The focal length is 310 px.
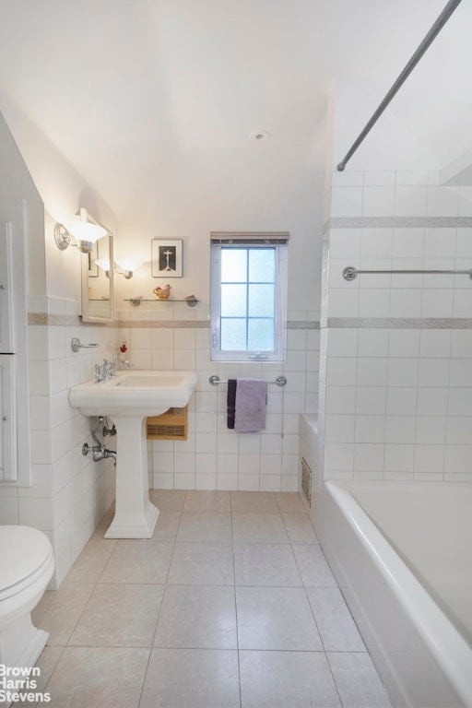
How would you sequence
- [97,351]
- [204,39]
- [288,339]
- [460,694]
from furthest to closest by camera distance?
[288,339] > [97,351] > [204,39] > [460,694]

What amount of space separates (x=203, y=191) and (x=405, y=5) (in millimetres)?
1367

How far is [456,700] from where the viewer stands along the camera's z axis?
0.76 metres

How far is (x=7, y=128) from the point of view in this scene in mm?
1279

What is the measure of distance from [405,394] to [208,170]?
1.91 m

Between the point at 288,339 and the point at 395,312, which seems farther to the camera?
the point at 288,339

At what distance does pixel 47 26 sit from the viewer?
3.88ft

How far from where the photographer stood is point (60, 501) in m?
1.56

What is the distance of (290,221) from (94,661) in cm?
258

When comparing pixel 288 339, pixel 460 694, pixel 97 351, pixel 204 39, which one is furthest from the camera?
pixel 288 339

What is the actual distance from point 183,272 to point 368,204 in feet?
4.32

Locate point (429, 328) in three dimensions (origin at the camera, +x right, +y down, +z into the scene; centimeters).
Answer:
(105, -14, 170)

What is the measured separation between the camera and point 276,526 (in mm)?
2021

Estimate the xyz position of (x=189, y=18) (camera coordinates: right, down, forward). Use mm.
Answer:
(-189, -1358, 1274)

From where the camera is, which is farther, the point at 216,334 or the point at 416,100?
the point at 216,334

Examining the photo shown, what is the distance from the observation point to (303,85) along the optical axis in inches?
62.7

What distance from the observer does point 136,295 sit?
239cm

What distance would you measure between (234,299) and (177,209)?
2.52 ft

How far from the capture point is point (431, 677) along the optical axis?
2.82 ft

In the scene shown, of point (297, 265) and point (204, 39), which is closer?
point (204, 39)

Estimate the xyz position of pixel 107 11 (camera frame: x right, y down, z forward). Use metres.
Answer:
(-0.49, -1.31, 1.20)

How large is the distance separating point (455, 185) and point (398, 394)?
1122mm

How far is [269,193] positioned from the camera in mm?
2254
